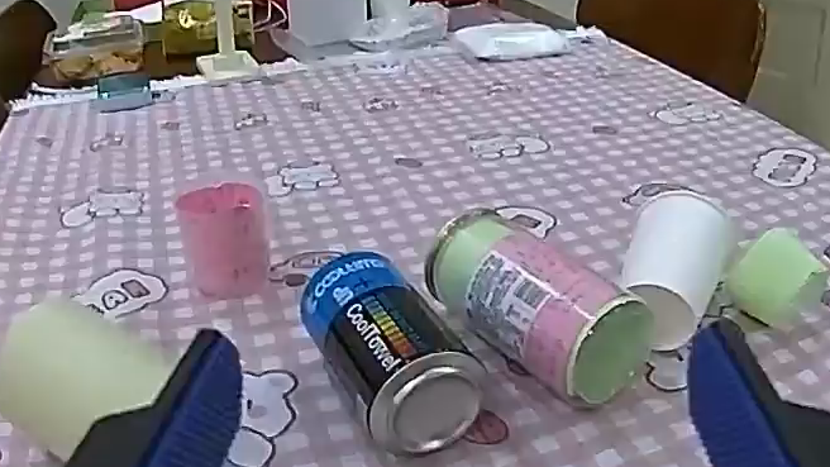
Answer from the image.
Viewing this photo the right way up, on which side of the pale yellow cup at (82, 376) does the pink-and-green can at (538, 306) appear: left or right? right
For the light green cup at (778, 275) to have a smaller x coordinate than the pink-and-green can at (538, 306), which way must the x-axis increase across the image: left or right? left
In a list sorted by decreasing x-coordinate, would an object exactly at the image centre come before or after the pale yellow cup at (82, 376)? before
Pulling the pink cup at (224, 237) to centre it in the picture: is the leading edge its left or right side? right
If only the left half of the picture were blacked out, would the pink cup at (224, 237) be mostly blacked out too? yes
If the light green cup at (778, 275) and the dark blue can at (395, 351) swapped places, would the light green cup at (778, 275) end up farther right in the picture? no
